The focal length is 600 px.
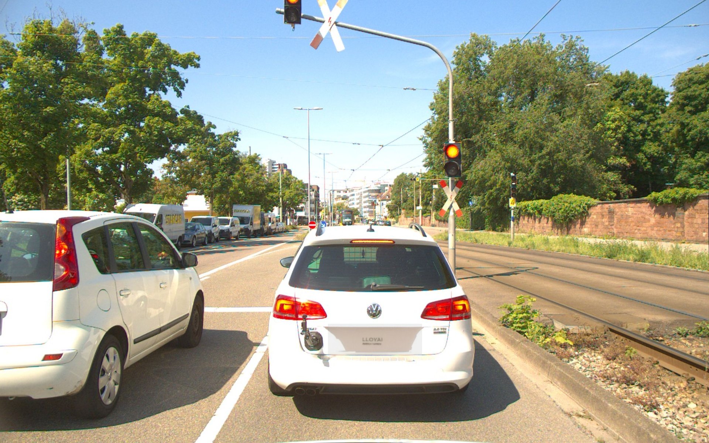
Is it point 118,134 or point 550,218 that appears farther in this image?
point 550,218

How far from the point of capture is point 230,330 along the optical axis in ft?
27.2

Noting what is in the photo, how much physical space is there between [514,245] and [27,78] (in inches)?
858

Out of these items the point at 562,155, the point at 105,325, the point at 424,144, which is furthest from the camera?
the point at 424,144

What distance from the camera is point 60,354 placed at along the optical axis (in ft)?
13.2

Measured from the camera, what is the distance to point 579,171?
171 ft

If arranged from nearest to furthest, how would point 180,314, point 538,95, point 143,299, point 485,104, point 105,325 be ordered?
point 105,325
point 143,299
point 180,314
point 538,95
point 485,104

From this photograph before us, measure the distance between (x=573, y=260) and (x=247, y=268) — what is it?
10.4 m

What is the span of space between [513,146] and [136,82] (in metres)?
32.8

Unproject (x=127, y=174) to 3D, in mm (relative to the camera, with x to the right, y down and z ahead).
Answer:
(-13258, -2378, 33990)

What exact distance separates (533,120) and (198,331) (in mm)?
46920

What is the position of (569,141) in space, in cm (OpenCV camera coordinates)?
(1786, -622, 5078)

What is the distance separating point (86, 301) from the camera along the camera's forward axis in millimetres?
4299

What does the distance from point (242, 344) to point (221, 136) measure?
5094 cm

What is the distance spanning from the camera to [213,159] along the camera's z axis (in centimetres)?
5476

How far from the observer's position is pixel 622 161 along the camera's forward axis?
7364 cm

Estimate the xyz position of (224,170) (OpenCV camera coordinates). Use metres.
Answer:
(-12.52, -4.19, 55.09)

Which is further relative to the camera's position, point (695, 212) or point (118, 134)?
point (118, 134)

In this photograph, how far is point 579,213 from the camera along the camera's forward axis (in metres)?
37.1

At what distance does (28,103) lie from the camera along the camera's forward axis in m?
23.3

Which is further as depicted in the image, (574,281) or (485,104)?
(485,104)

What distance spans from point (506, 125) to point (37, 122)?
3959 centimetres

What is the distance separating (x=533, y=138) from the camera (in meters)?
52.3
